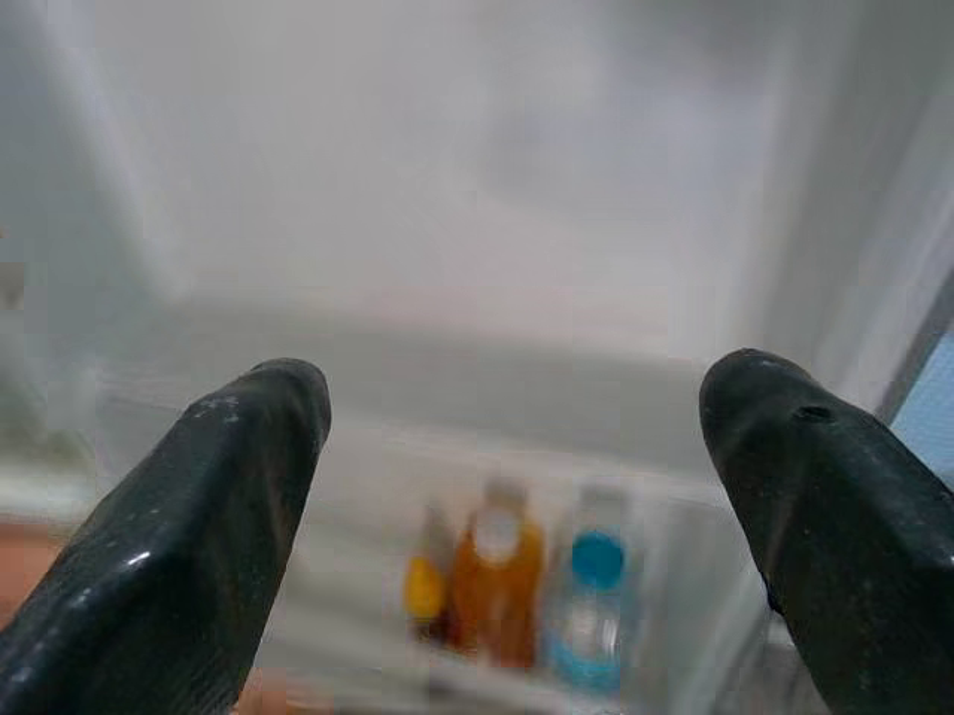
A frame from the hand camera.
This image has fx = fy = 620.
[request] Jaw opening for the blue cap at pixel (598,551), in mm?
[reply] That'd be about 29mm.
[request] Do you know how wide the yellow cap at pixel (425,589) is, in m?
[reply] The yellow cap at pixel (425,589): about 0.029m.
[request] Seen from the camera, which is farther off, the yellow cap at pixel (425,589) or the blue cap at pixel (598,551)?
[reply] The yellow cap lies farther out.
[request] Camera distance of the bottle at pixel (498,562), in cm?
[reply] Its depth is about 39.8cm.
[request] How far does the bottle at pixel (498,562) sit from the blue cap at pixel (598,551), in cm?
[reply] Best guess: 8.1cm.
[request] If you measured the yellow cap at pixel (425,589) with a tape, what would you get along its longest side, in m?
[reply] 0.041m.
